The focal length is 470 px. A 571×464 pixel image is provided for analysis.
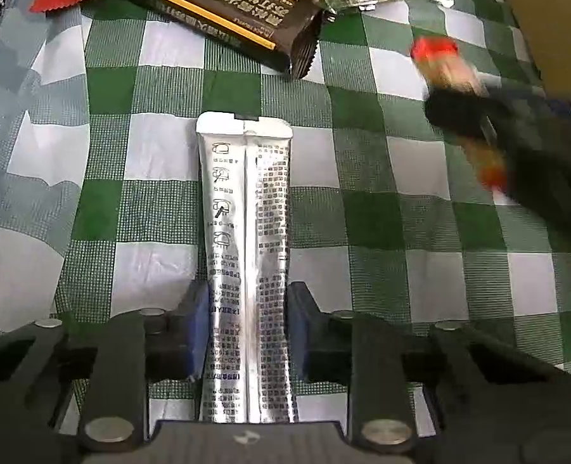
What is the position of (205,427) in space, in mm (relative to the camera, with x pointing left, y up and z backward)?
(11, -29, -65)

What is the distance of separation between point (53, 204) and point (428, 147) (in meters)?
0.173

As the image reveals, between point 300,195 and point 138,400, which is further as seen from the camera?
point 300,195

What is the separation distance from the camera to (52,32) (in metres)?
0.185

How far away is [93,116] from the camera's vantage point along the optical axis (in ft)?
0.614

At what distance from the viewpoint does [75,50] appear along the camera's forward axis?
0.603ft

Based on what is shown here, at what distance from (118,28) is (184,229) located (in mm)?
110

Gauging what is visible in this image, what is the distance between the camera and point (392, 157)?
0.217 meters

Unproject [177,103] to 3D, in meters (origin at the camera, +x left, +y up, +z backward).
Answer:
(0.047, 0.057, -0.199)

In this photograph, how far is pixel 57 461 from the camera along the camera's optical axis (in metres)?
0.053

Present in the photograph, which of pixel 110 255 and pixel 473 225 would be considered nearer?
pixel 110 255

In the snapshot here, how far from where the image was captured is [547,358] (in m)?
0.203

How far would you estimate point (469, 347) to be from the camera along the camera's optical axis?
0.300ft

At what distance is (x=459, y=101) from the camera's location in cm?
13.9

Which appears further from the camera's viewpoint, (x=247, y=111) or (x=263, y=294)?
(x=247, y=111)

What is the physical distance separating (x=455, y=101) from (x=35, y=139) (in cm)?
14.8

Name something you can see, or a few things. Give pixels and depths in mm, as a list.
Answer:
- long silver foil sachet (247, 236): 159 mm

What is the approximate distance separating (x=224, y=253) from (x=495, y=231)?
0.458ft
